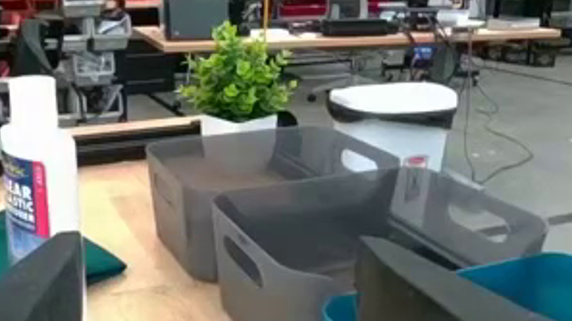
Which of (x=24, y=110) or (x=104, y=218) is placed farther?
(x=104, y=218)

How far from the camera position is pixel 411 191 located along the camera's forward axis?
52.5 centimetres

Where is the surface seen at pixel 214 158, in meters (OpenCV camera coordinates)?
(-0.070, -0.002, 0.596)

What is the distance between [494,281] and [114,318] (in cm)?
25.0

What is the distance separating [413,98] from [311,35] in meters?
0.500

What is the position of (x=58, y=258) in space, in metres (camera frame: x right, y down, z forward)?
(-0.034, 0.015, 0.088)

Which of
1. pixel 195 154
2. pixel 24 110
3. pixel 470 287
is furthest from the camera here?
pixel 195 154

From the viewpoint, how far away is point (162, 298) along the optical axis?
18.34 inches

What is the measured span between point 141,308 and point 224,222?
9.8 centimetres

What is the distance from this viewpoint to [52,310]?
7.8cm

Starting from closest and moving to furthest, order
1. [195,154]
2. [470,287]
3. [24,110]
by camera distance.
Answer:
[470,287], [24,110], [195,154]

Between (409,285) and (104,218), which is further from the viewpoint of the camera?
(104,218)

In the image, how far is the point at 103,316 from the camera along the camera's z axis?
0.436m

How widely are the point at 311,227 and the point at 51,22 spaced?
328mm

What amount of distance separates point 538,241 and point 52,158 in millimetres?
305

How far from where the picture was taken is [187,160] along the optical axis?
580 millimetres

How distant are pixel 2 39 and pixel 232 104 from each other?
25.2 centimetres

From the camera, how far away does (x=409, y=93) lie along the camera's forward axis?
2.408 m

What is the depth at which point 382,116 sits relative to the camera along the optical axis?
2186 millimetres

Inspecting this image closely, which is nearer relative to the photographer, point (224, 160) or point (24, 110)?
point (24, 110)

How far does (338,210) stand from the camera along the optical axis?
1.684 feet

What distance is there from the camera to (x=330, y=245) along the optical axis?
521mm

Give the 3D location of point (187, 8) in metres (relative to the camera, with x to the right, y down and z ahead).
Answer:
(-0.384, -0.589, 2.379)
